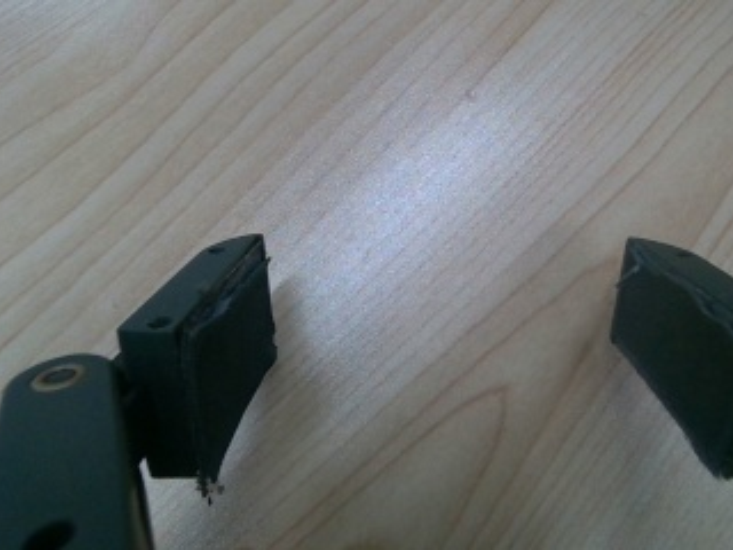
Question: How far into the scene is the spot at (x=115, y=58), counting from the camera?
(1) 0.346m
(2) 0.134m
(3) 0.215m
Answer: 2

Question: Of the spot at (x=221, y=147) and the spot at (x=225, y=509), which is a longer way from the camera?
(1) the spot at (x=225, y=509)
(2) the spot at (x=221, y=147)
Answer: 2

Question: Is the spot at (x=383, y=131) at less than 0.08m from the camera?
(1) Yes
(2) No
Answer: 2

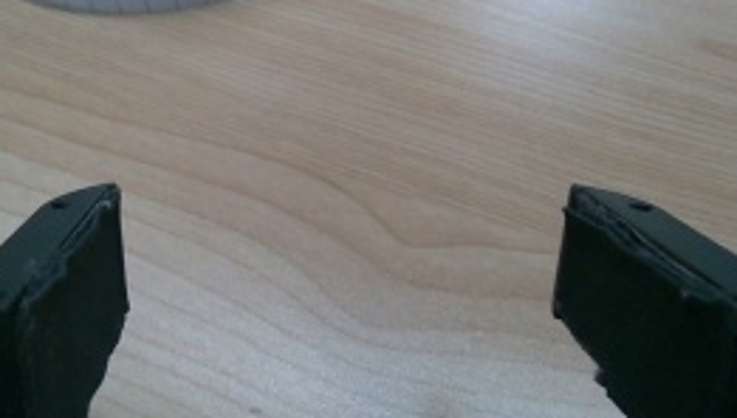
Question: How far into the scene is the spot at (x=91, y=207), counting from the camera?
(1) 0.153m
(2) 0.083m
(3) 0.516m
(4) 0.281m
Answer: 2

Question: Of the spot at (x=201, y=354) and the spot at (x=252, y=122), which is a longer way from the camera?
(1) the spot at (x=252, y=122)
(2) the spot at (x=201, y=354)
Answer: 1

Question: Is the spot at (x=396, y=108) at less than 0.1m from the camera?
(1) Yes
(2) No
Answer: 2

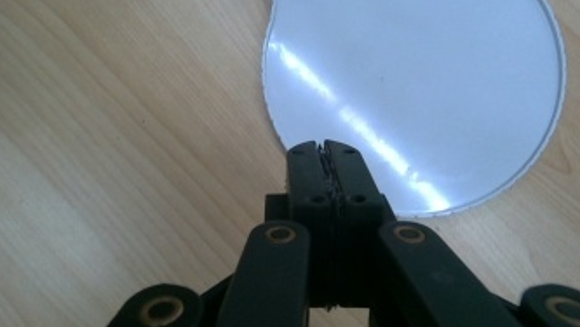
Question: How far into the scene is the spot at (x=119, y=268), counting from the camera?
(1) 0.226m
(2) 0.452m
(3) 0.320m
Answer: 1

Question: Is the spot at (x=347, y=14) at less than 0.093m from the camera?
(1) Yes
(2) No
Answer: 2

